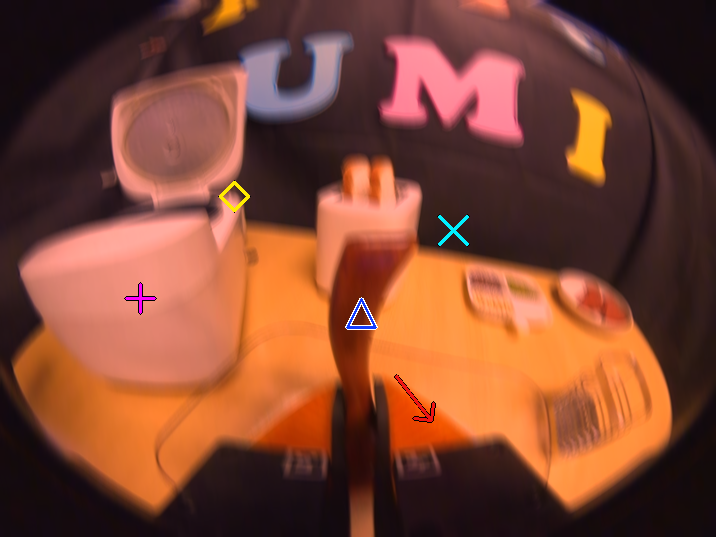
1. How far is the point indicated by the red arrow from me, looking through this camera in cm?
8.8 centimeters
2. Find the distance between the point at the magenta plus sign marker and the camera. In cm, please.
12.2 centimeters
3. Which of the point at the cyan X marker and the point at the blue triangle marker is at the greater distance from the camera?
the point at the cyan X marker
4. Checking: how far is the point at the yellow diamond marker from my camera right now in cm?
48.0 centimeters
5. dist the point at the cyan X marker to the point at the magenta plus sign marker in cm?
64.6 centimeters
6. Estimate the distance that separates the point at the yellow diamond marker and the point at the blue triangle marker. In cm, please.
51.0 centimeters
